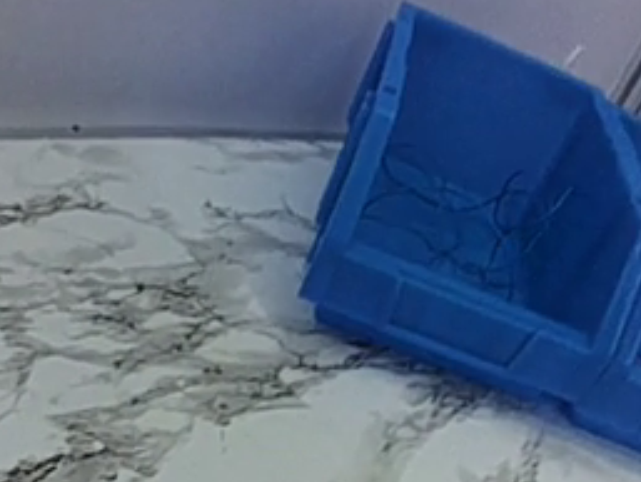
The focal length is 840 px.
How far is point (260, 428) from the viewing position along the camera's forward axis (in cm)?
35.5

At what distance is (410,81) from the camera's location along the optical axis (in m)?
0.566

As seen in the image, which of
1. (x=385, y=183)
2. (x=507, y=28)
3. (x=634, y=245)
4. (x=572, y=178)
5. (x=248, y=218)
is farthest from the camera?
(x=507, y=28)

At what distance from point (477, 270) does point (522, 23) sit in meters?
0.264

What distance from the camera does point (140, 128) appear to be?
55.2 cm

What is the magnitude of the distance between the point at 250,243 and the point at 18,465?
20.2cm

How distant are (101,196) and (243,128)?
172 mm

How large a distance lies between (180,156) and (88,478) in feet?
0.830

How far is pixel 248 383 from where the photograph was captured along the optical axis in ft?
1.231

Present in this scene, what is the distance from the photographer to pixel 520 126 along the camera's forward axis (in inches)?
22.45

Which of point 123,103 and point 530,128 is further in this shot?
point 530,128

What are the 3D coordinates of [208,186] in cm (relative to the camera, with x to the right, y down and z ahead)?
(-6.6, -3.3, 49.6)

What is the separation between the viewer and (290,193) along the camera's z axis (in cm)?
52.1

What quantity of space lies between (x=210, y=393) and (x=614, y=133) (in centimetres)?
29.8

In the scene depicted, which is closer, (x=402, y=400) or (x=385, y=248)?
(x=402, y=400)

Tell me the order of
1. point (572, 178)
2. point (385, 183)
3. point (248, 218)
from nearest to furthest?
point (248, 218) < point (572, 178) < point (385, 183)

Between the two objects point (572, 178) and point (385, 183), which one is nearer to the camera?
point (572, 178)

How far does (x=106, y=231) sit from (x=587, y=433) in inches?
11.03

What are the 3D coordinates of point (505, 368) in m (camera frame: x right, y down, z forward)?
(0.091, 0.062, 0.404)

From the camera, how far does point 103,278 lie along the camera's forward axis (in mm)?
398

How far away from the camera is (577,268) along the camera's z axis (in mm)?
453

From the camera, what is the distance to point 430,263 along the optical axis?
50.3 cm

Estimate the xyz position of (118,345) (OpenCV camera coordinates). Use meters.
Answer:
(-0.090, 0.045, 0.366)
